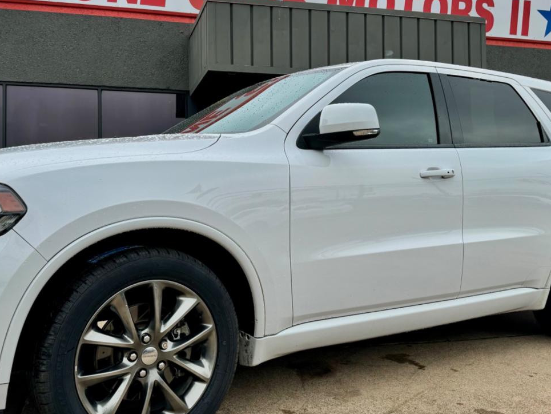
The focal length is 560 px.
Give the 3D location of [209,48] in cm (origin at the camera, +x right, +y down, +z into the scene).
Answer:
(-83, -198, 697)

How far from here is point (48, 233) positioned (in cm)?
196

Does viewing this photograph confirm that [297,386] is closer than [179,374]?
No

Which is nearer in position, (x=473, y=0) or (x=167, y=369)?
(x=167, y=369)

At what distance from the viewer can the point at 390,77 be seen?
308 cm

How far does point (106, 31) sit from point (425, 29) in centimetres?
467

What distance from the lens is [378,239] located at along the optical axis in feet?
8.97

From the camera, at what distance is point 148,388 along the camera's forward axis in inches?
84.7

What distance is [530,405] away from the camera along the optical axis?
2.73m

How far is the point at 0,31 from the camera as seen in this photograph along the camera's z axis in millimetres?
7891

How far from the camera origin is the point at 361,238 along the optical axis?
2679mm

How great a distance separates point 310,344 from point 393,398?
1.82ft

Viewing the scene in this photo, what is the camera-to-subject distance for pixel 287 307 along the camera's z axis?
250cm

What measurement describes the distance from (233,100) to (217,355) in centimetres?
162

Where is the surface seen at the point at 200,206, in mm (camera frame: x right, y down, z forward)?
(-303, -2, 2258)

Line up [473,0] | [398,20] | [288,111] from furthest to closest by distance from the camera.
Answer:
1. [473,0]
2. [398,20]
3. [288,111]

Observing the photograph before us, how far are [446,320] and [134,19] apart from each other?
7149 millimetres

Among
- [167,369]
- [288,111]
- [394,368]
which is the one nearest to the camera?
[167,369]

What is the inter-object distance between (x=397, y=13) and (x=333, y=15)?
0.94 m

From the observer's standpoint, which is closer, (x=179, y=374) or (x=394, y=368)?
(x=179, y=374)

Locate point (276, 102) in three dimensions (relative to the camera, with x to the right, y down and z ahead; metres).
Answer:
(0.00, -0.53, 2.85)

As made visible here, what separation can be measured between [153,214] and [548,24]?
10.8 m

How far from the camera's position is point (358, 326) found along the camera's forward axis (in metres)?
2.70
